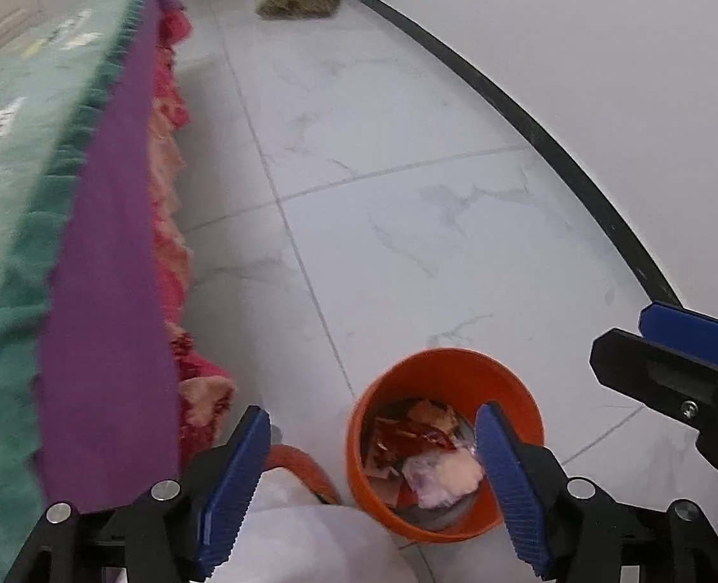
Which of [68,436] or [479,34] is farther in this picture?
[479,34]

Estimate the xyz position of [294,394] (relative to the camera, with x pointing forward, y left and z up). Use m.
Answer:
(0.697, 0.120, -0.188)

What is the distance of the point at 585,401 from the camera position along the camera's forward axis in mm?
694

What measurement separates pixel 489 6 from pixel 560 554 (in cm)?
142.0

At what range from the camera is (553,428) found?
0.667 metres

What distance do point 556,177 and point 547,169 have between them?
0.128 ft

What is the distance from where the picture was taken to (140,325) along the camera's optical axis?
0.336 m

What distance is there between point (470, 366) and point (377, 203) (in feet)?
1.856

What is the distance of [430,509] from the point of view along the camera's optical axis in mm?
561

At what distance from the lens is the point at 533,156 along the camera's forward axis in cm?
106.8

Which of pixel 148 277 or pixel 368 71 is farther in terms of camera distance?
pixel 368 71

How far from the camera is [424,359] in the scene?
0.459 m

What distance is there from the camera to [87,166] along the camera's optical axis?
308mm

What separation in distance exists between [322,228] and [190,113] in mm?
722

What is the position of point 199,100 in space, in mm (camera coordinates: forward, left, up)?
(1194, 563, 685)

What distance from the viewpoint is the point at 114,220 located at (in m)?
0.348

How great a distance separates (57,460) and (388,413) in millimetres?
531

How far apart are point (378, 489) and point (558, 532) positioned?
1.855 feet

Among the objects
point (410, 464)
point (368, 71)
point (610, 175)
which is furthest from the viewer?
point (368, 71)

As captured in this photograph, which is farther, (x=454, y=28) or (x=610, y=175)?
(x=454, y=28)

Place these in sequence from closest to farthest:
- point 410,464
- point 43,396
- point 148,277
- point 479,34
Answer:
point 43,396 → point 148,277 → point 410,464 → point 479,34

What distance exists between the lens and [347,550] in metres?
0.244

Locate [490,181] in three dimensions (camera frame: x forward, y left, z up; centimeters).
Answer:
(99.5, -35.1, 30.1)
